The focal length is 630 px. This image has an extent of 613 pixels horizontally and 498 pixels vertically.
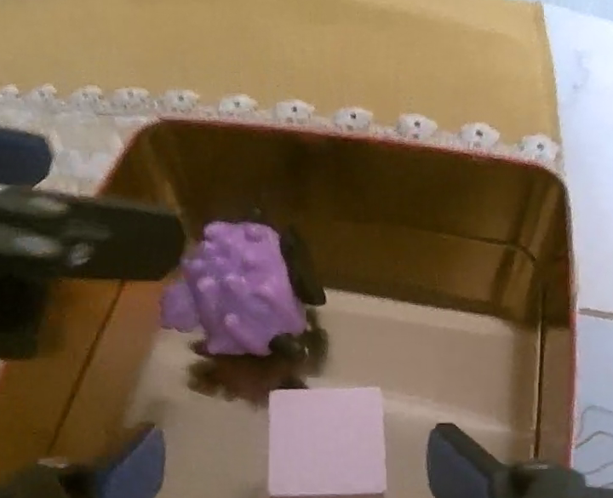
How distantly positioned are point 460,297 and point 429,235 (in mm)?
31

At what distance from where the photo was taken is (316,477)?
0.21m

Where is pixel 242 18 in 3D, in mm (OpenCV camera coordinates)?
(-46, -167, 434)

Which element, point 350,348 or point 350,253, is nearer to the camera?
point 350,348

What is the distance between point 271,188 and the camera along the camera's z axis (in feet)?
0.93

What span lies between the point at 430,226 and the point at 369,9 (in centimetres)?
22.4

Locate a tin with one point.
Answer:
(554, 303)

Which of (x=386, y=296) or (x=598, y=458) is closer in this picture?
(x=598, y=458)

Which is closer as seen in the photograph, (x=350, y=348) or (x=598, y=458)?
(x=598, y=458)

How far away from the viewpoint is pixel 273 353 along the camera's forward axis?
0.24 meters

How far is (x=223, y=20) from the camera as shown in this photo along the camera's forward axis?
1.422 ft

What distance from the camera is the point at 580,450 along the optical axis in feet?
0.75

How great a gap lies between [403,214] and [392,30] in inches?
7.56

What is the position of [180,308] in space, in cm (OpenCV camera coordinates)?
(-4.7, 2.2, 23.2)

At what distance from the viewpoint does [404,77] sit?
378 millimetres

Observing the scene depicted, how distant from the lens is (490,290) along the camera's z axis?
0.27m

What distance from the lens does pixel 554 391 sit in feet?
0.67

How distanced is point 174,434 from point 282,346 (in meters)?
0.06
